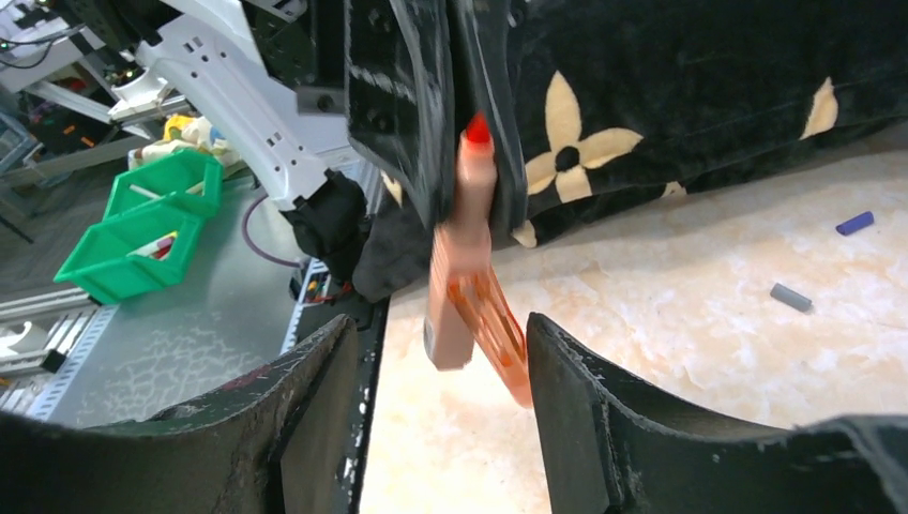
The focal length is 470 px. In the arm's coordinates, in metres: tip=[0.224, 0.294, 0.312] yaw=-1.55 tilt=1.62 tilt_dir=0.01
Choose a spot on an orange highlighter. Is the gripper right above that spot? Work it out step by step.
Orange highlighter: at (471, 316)
Going straight down, the gripper lands: below the image
Error right in the image ≈ 0.015 m
Error up in the image ≈ -0.013 m (as if seen from straight overhead; perspective puts the point's pixel above the landing spot)
Image right, in the arm's axes = (cos(yaw), sin(yaw)) = (cos(-1.55), sin(-1.55)) = (0.021, -1.000)
Image up, in the arm's axes = (-sin(yaw), cos(yaw)) = (1.000, 0.021)
Move = error right · image right + error up · image up = 0.015 · (0.021, -1.000) + (-0.013) · (1.000, 0.021) = (-0.013, -0.015) m
New position = tip + move = (0.224, 0.294) + (-0.013, -0.015) = (0.211, 0.279) m
Length of the move = √((-0.013)² + (-0.015)²) = 0.01985 m
Lined up (within 0.02 m)? 0.01985 < 0.02, so yes
